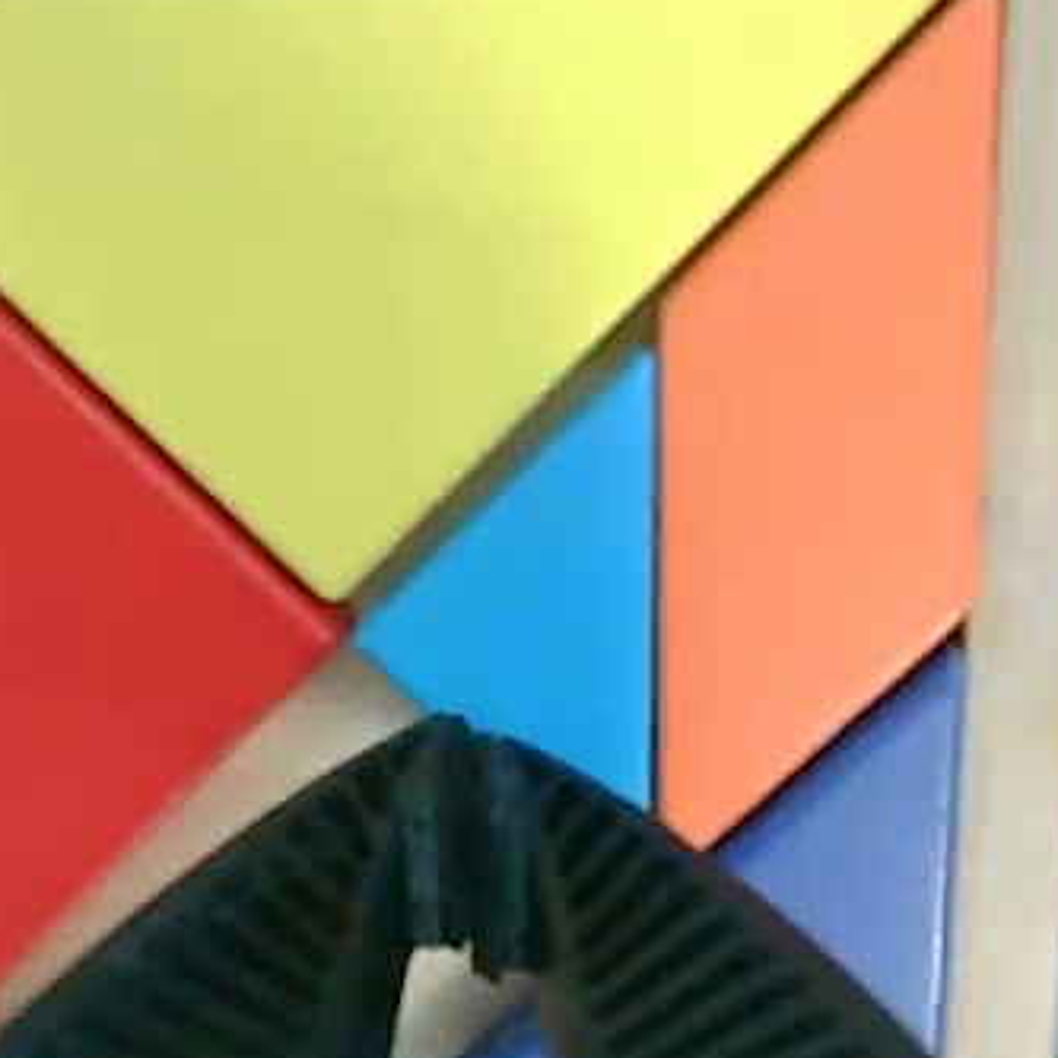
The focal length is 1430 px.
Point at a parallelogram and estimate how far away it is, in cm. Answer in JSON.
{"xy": [827, 401], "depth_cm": 11.5}
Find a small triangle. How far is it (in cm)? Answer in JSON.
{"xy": [548, 595], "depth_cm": 11.8}
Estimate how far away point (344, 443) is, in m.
0.116
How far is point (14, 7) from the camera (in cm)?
11.0
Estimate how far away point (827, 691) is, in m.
0.119
